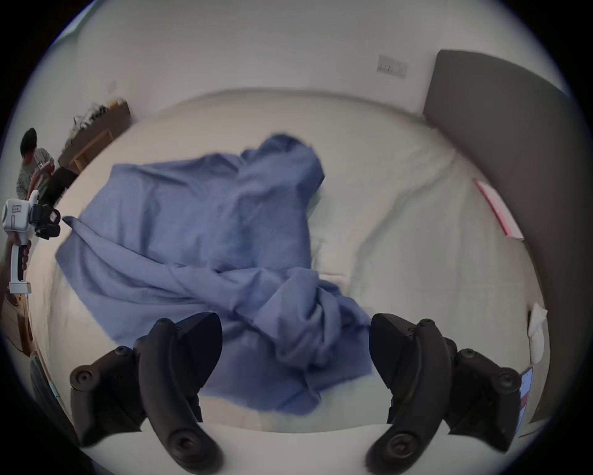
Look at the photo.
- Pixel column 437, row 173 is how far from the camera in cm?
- Approximately 30.6cm
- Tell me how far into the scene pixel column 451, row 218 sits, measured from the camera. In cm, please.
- Approximately 22.2cm
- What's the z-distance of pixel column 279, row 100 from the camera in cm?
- Approximately 59.1cm
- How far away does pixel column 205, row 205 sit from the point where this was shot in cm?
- Approximately 26.4cm
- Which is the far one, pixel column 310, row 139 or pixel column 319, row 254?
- Pixel column 310, row 139
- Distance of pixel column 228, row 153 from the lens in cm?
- Approximately 29.9cm
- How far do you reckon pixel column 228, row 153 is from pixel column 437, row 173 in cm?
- Approximately 46.4cm
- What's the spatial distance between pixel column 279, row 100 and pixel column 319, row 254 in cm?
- Approximately 73.2cm
